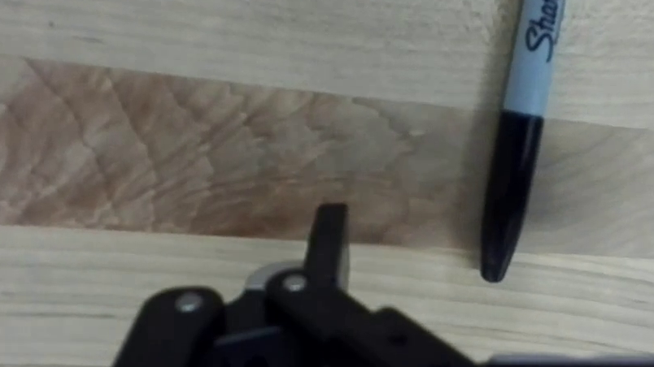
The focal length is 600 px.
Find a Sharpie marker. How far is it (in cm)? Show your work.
Pixel: (532, 75)
Opposite edges: (509, 71), (551, 79)
Size in the image = √((551 - 509)² + (79 - 71)²) = 43 px
Real size ≈ 1.2 cm
Distance = focal length · real size / size in the image = 600 · 1.2 / 43 = 16.7 cm
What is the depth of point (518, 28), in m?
0.170
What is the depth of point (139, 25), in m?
0.151
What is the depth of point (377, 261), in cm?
17.8
